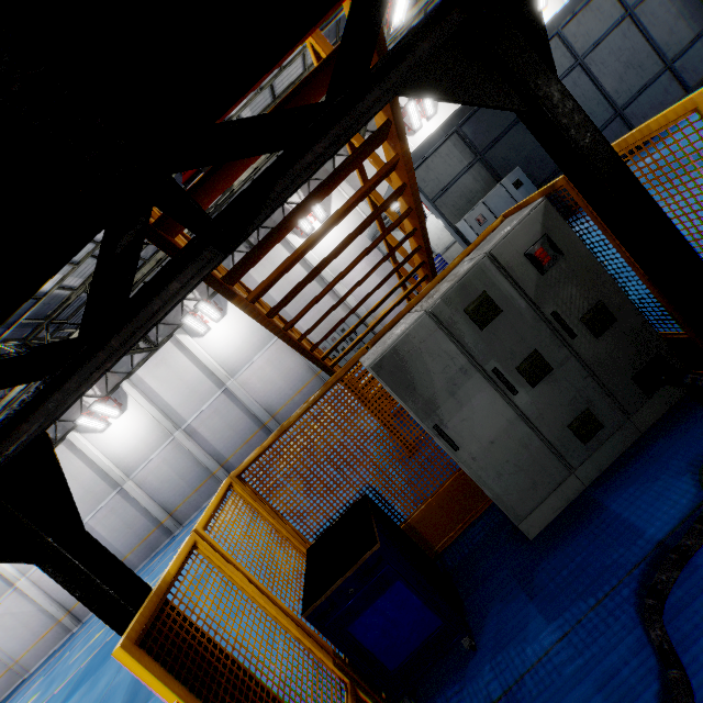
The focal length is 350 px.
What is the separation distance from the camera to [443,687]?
109 inches

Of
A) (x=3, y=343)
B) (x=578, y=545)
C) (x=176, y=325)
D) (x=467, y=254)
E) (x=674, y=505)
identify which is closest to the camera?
(x=674, y=505)

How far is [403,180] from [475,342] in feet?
6.23

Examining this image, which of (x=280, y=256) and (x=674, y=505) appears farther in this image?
(x=280, y=256)

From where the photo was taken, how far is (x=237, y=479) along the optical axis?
3.67 metres

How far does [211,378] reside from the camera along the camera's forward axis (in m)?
19.5

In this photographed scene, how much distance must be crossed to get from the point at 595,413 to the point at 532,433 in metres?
0.60

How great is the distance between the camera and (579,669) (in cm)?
224

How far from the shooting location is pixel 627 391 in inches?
123

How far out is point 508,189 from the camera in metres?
9.63

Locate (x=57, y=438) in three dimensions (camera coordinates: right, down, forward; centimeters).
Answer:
(-1604, 477, 1919)

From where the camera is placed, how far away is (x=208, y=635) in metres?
2.17

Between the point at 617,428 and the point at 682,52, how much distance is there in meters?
14.0

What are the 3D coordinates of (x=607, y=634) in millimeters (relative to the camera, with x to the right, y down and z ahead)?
(1656, 1826, 2270)

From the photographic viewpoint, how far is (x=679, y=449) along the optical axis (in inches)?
112

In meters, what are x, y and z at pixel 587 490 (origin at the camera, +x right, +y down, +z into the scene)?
(2.12, 1.25, 3.17)

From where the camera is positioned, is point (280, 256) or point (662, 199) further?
point (280, 256)

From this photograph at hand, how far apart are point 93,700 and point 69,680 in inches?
212

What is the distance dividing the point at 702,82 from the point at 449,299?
1433cm

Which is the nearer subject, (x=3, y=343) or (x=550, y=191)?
(x=550, y=191)

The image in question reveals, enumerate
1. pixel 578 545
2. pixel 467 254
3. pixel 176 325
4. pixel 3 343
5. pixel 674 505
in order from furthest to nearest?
pixel 176 325 > pixel 3 343 > pixel 467 254 > pixel 578 545 > pixel 674 505

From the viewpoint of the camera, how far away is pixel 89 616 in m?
20.0

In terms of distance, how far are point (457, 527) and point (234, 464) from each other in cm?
1839
